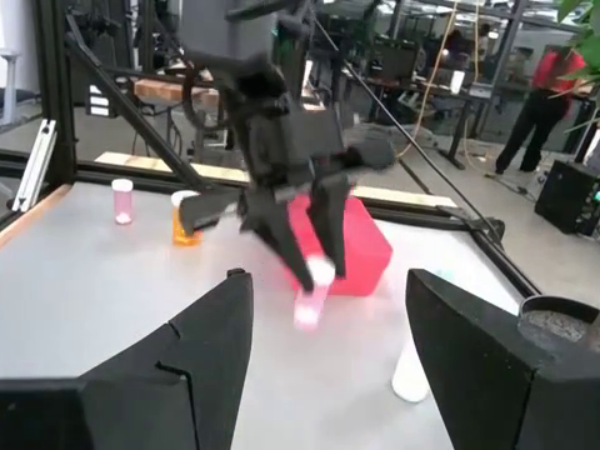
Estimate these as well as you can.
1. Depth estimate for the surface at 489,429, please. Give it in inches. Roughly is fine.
Around 3 inches.
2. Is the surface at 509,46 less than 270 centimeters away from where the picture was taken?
No
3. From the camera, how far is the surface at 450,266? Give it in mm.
It's 628 millimeters away.
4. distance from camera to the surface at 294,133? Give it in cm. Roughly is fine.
Roughly 28 centimeters from the viewpoint.
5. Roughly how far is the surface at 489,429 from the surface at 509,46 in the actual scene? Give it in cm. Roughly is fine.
~520 centimeters
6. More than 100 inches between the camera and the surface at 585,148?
Yes
